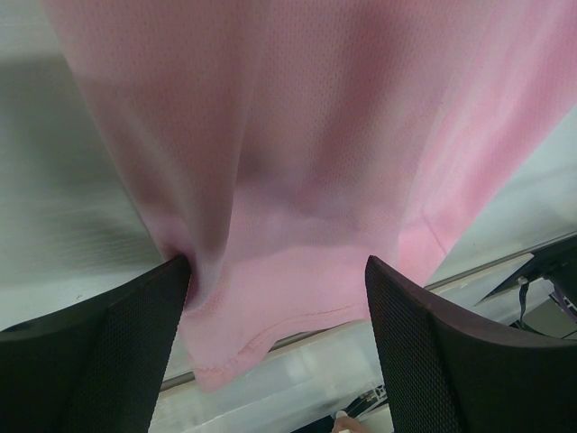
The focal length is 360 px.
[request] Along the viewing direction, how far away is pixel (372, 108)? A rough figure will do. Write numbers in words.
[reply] twelve centimetres
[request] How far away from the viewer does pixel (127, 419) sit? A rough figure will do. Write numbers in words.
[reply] nine centimetres
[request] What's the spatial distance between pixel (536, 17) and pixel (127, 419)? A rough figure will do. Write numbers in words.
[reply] eighteen centimetres
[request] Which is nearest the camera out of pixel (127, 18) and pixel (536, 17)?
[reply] pixel (127, 18)
